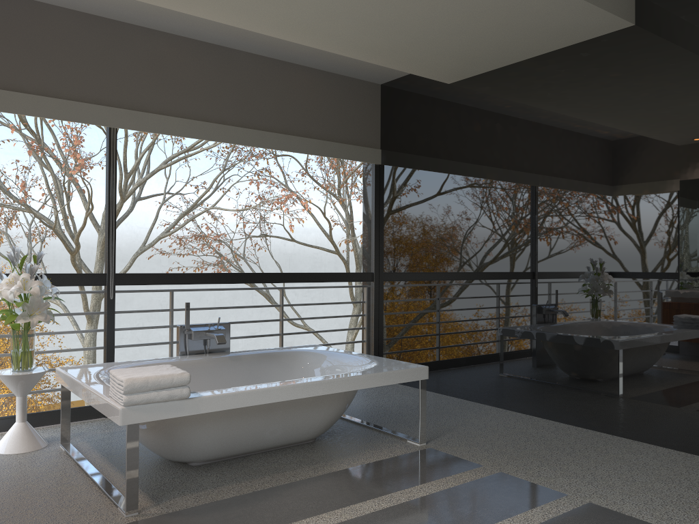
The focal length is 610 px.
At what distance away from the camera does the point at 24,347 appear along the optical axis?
3.76 meters

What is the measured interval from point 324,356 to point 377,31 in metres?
2.37

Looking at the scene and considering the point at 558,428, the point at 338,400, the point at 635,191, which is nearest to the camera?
the point at 338,400

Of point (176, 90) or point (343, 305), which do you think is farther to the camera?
point (343, 305)

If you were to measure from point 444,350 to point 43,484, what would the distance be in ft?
11.0

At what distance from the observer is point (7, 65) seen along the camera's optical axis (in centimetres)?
414

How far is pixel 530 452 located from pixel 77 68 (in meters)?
4.09

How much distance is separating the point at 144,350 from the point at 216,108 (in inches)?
101

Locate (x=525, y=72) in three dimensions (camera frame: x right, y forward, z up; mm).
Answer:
(1384, 4765, 1444)

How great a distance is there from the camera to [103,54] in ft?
14.8

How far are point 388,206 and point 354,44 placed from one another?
1.94 m

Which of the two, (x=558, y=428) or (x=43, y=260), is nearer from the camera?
(x=558, y=428)

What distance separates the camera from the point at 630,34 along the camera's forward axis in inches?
161

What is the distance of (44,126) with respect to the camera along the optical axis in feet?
19.7

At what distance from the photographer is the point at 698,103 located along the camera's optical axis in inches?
147

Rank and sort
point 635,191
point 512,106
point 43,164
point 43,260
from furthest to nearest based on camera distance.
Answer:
point 43,164
point 43,260
point 512,106
point 635,191

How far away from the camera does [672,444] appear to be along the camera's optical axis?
3834 millimetres

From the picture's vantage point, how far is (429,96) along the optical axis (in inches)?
221

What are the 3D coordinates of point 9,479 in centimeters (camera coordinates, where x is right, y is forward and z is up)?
(-181, 323, -119)

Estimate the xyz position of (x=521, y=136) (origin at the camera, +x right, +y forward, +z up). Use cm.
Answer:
(136, 478, 94)

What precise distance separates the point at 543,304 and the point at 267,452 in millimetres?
2323

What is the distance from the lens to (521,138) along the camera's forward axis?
4.79 m

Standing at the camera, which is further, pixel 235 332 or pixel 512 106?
pixel 235 332
